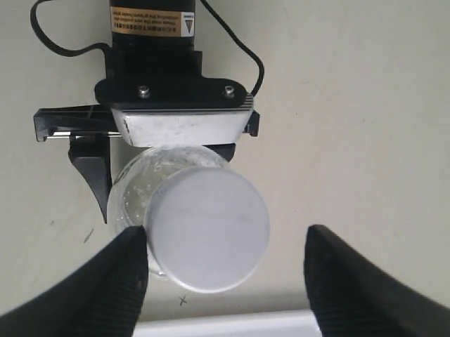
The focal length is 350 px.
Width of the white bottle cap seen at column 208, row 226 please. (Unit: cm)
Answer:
3.9 centimetres.
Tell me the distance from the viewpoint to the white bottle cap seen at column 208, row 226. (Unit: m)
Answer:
0.108 metres.
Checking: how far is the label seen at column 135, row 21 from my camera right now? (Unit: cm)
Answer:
22.2 centimetres.
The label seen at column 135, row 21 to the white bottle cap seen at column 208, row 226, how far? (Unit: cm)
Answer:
16.6 centimetres.
